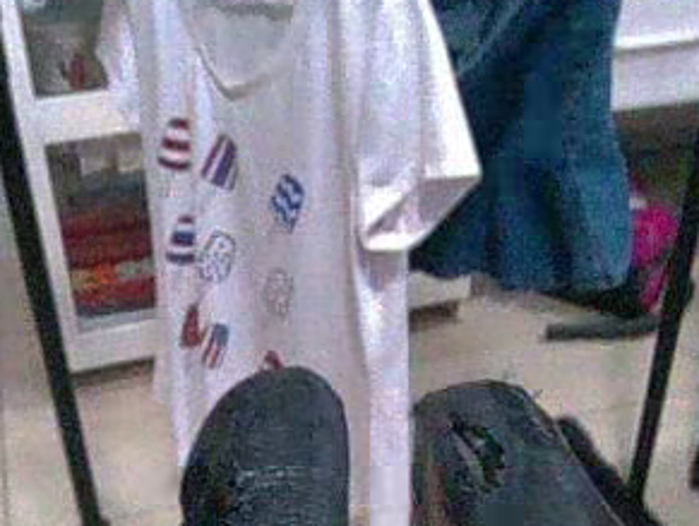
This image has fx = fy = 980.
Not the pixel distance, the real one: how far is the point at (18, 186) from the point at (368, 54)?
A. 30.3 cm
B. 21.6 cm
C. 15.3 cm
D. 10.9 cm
A

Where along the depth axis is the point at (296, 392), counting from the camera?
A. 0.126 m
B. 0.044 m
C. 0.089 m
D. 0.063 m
C

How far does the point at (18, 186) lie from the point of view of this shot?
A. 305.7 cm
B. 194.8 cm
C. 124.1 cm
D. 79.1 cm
D

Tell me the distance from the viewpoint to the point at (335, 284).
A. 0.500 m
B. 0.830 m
B

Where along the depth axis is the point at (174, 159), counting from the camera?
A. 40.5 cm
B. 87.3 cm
B

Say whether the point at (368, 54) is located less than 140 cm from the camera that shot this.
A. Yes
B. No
A

